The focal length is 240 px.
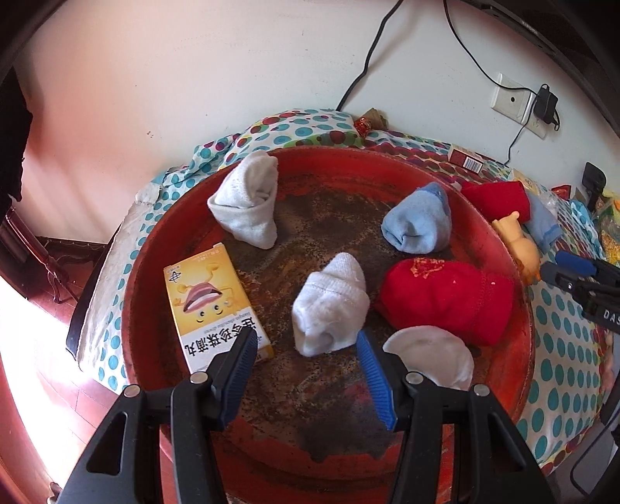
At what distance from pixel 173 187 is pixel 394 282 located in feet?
1.708

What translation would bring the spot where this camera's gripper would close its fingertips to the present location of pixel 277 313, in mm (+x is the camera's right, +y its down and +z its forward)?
(-21, -2, 40)

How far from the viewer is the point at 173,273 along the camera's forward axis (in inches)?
5.91

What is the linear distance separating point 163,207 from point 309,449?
534mm

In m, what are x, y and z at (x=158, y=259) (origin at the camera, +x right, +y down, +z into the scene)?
(-0.118, -0.007, 0.164)

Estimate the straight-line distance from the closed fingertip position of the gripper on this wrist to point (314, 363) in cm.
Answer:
3.5

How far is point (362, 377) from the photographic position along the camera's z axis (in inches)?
5.68

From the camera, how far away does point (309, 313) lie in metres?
0.130

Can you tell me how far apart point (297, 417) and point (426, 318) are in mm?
105

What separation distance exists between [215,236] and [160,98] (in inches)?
17.02

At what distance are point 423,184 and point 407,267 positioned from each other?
0.428 ft

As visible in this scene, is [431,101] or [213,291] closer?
[213,291]

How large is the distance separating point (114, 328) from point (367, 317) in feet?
1.297

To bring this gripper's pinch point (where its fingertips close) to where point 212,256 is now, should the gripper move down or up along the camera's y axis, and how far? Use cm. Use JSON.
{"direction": "up", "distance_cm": 4.4}

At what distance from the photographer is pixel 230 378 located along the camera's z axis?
7.8 centimetres

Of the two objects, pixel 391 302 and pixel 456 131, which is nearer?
pixel 391 302

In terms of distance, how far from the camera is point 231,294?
144 millimetres

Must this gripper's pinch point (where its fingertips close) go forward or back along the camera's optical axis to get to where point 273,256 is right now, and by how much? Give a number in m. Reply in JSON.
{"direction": "forward", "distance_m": 0.069}

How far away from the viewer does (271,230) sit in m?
0.193

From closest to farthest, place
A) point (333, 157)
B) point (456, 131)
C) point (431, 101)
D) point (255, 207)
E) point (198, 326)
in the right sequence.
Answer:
point (198, 326)
point (255, 207)
point (333, 157)
point (431, 101)
point (456, 131)

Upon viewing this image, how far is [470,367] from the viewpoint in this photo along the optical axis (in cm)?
10.9

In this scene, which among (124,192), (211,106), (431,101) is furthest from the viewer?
(124,192)

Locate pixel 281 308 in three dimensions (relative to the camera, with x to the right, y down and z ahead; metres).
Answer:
(-0.018, 0.029, 0.173)

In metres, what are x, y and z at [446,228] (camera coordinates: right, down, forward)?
(0.118, -0.033, 0.174)

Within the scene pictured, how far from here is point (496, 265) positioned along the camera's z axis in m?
0.176

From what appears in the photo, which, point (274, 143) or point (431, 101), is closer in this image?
point (274, 143)

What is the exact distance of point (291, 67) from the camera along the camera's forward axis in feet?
0.999
